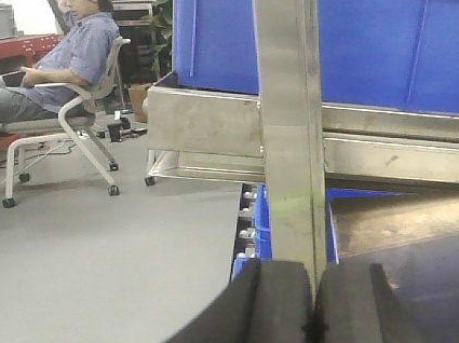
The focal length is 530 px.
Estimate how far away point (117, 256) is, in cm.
219.1
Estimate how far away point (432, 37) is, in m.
0.69
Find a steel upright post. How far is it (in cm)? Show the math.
Position in the image: (286, 98)
Edges: (260, 113), (321, 109)
Size in the image = √((321 − 260)² + (113 − 109)²) = 61 px
Real size ≈ 6.4 cm
Depth = focal length × real size / size in the image = 530 × 6.4 / 61 = 55.6 cm
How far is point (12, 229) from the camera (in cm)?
252.0
